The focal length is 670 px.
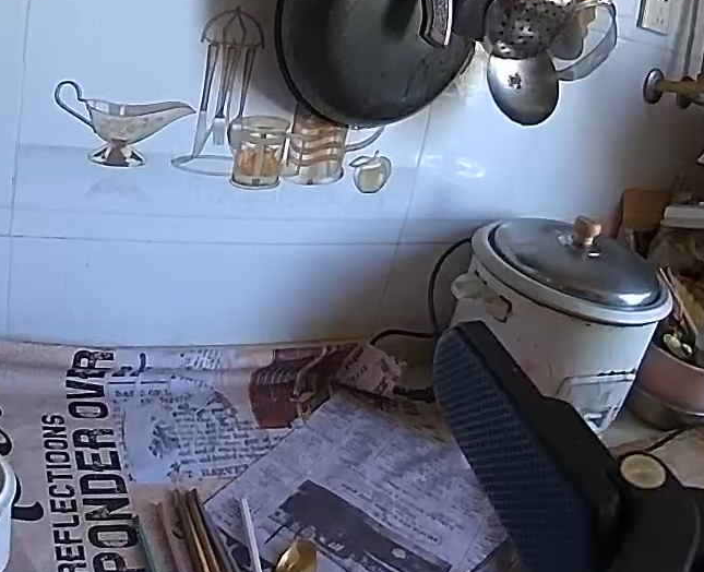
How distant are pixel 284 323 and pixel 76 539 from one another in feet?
1.162

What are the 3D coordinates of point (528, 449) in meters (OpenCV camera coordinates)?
(0.027, 0.025, 0.097)

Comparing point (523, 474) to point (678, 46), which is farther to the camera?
point (678, 46)

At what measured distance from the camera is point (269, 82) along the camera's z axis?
2.047 feet

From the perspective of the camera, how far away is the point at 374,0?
553 mm

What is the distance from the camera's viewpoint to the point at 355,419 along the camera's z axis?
0.757 m

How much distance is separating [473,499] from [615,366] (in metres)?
0.198

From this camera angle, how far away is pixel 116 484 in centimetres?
56.7

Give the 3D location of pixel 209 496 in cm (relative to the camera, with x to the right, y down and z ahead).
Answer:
(-12.0, 19.7, 59.1)

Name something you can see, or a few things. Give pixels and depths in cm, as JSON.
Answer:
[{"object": "newspaper-print cloth", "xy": [111, 450], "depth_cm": 60.3}, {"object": "white rice cooker", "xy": [564, 319], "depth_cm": 66.1}]

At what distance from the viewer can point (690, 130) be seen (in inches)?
40.11

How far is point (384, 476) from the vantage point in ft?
2.228

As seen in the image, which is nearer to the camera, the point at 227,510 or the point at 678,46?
the point at 227,510

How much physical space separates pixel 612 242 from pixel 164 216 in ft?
1.724

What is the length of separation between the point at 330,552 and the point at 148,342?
30.3cm

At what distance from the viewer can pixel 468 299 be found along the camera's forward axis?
71.6 centimetres

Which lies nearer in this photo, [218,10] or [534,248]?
[218,10]

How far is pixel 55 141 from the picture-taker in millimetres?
552
